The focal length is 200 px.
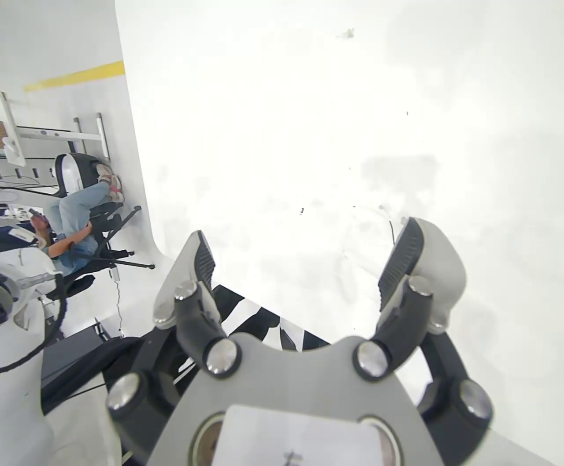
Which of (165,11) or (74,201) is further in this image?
(74,201)

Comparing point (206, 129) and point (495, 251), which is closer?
point (495, 251)

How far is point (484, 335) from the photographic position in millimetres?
206

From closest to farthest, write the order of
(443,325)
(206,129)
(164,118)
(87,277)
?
1. (443,325)
2. (206,129)
3. (164,118)
4. (87,277)

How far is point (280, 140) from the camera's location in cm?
27.7

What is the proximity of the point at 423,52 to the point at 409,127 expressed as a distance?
0.205ft

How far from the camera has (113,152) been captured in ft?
6.834

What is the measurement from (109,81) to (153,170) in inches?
87.34

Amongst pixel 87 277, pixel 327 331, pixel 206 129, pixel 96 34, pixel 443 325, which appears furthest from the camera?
pixel 87 277

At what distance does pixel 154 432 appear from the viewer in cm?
5.2

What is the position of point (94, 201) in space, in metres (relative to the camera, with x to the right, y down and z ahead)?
(-2.008, -0.165, 1.926)

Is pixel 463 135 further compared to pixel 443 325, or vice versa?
pixel 463 135

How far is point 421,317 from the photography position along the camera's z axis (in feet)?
0.200

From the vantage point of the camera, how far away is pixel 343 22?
0.206 meters

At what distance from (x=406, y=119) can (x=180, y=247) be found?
522mm

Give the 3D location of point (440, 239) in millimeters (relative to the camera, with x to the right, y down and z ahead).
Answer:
(57, 9, 78)

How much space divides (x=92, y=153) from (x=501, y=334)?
3480 millimetres

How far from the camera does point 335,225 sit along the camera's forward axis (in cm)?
26.5

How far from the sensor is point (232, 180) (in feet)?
1.127

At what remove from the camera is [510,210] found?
17.5cm

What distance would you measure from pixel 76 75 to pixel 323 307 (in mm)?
3461

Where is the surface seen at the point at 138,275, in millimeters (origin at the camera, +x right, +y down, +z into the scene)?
(-2007, 716, 2455)

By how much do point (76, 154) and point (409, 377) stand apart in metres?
3.226
